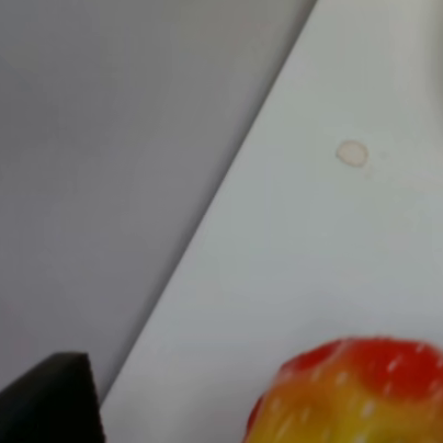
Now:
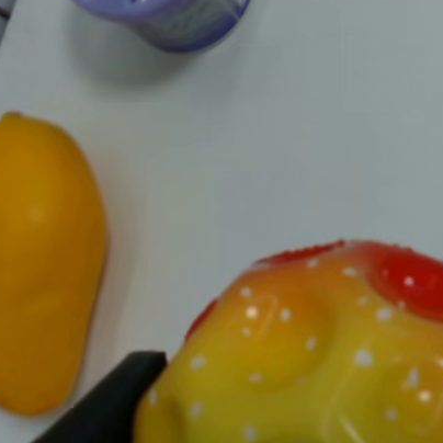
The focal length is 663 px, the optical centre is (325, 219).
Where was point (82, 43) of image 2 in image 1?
out of view
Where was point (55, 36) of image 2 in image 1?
out of view
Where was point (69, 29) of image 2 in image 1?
out of view
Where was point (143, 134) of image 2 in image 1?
out of view
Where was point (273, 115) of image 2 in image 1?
out of view
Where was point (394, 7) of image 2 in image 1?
out of view
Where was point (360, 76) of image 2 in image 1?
out of view
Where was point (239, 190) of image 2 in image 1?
out of view
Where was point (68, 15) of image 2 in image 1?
out of view
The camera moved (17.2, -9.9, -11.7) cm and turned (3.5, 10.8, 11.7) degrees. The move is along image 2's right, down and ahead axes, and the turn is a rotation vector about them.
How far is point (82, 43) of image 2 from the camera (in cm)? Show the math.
Match in image 1: out of view, so can't triangulate
Depth by eye ≈ 33.7 cm
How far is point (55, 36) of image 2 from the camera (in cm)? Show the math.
Match in image 1: out of view, so can't triangulate
Depth by eye ≈ 34.3 cm
